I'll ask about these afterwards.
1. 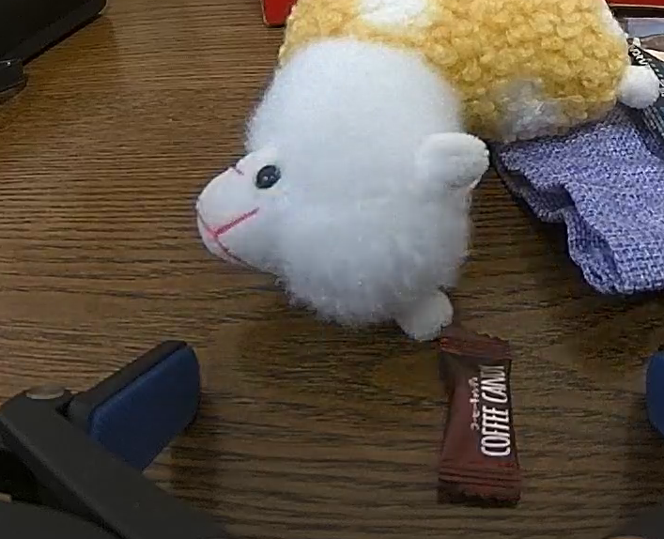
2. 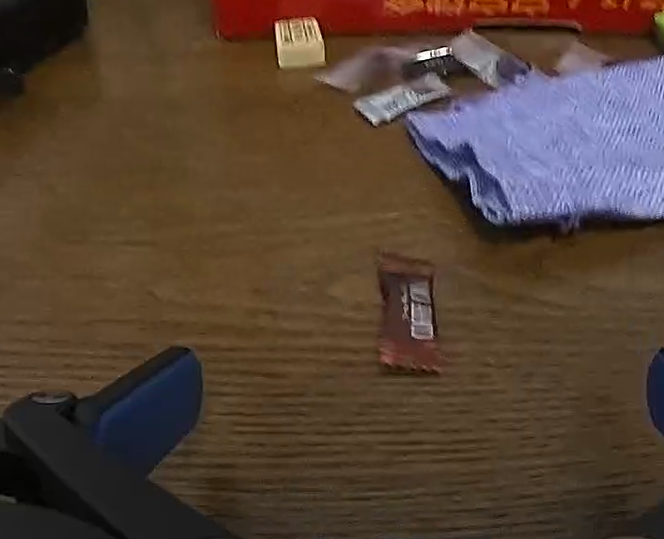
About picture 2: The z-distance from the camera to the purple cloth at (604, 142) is 0.236 meters.
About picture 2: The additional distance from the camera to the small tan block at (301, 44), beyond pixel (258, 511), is 0.153 meters.
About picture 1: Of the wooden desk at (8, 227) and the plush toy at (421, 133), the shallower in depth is the plush toy.
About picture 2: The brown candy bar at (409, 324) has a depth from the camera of 0.191 meters.
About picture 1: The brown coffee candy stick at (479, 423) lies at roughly 0.142 meters from the camera.
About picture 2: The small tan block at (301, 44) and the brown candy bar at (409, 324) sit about 0.170 meters from each other.
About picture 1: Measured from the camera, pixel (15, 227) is 0.207 meters away.
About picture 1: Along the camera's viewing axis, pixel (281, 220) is 0.147 meters out.
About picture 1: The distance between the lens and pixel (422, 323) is 0.159 meters.
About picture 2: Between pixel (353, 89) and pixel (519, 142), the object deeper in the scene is pixel (353, 89).
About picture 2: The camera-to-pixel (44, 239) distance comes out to 0.230 meters.
